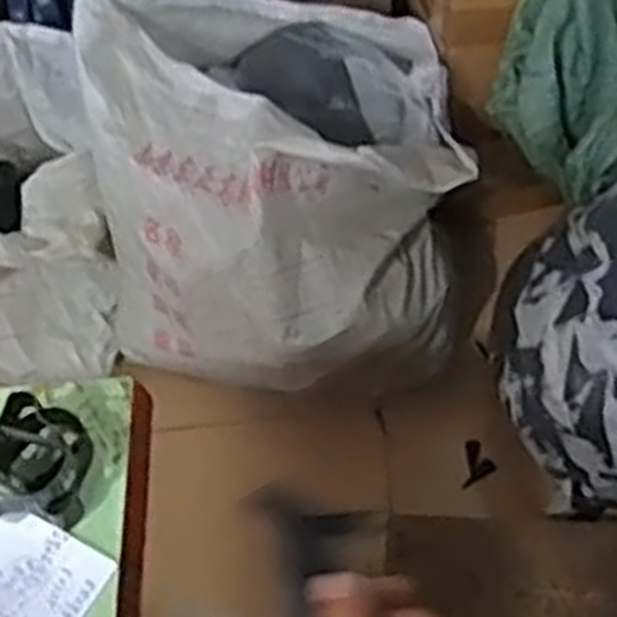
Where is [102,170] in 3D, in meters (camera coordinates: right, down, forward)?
(-0.320, -0.214, 1.612)

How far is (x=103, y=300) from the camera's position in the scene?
186.9 centimetres

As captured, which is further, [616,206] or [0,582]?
[616,206]

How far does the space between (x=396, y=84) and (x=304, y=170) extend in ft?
0.720

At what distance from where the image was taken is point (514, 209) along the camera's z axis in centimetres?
194.6

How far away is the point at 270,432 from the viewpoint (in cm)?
176.3

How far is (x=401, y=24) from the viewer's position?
66.15 inches

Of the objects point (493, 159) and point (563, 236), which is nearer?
point (563, 236)

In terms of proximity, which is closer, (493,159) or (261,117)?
(261,117)

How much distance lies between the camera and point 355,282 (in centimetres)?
162.5

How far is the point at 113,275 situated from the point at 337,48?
0.562 meters

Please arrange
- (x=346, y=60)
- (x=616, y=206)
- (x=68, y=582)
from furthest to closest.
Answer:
(x=346, y=60), (x=616, y=206), (x=68, y=582)

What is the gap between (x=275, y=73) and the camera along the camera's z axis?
5.702ft

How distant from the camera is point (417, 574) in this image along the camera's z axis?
1500 mm

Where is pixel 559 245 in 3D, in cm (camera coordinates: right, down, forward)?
(38.3, -9.5, 161.7)

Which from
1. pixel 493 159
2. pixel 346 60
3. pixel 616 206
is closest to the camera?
pixel 616 206

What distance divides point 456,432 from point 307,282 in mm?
372

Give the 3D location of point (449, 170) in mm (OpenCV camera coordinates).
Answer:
(213, -209, 1602)

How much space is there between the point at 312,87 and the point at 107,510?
979mm

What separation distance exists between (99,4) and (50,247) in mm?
392

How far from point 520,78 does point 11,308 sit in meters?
0.935

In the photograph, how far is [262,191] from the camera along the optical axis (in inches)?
59.74

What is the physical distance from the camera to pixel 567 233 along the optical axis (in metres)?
1.611
